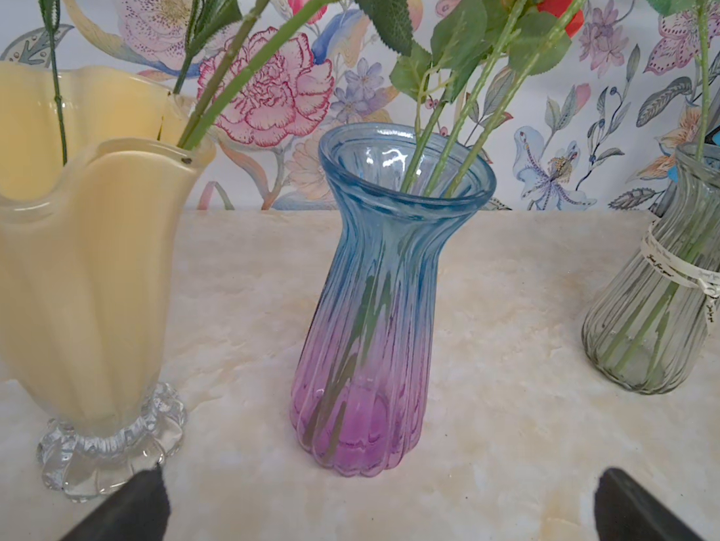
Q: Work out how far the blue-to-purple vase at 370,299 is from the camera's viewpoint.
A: 26.0cm.
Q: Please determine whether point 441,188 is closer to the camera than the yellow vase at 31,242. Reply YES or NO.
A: NO.
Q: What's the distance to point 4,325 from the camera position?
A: 21.9cm.
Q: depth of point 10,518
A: 28.7cm.
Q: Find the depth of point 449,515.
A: 32.0cm.
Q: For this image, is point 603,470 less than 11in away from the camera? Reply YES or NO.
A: NO.
